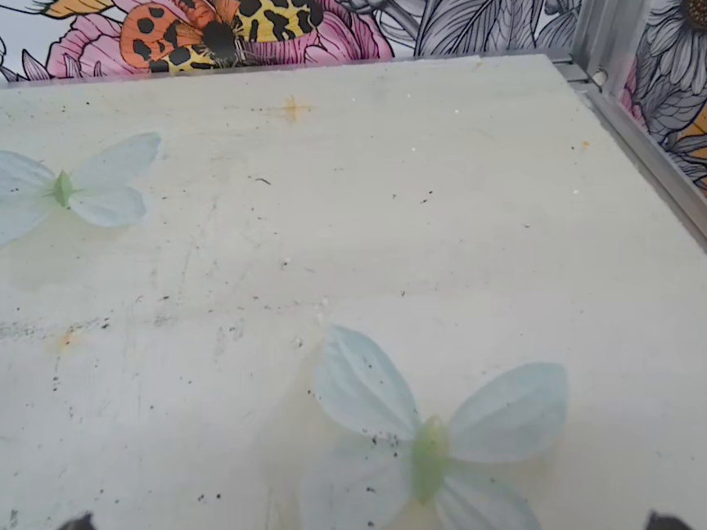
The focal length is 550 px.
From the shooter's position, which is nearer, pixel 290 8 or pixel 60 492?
pixel 60 492

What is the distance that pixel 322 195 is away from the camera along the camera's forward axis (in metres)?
0.31

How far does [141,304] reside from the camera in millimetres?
257

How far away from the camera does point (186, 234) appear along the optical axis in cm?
28.7

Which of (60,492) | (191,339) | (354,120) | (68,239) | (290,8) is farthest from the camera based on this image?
(290,8)

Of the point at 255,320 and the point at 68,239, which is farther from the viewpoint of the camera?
the point at 68,239

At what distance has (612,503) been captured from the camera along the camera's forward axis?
0.20 metres

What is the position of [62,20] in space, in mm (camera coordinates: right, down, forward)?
(-211, -167, 399)

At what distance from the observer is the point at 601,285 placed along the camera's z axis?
26.3 cm

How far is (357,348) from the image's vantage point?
0.24 m

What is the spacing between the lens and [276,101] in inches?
14.61

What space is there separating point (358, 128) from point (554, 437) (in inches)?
8.35

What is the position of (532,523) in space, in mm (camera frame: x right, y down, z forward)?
(62, 83, 193)

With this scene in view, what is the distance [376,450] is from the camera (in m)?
0.21

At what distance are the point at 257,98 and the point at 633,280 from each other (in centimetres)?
25.6

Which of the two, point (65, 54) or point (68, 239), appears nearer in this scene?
point (68, 239)

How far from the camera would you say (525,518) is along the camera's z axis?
19.4 cm

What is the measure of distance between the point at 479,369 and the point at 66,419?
0.17 meters

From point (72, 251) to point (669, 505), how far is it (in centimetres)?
27.9

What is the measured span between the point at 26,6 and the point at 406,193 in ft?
1.00

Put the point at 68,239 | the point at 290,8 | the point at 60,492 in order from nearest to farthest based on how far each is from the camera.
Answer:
1. the point at 60,492
2. the point at 68,239
3. the point at 290,8

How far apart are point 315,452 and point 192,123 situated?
0.23 meters

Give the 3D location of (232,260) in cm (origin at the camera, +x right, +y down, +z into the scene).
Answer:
(-5.9, -0.2, 27.5)
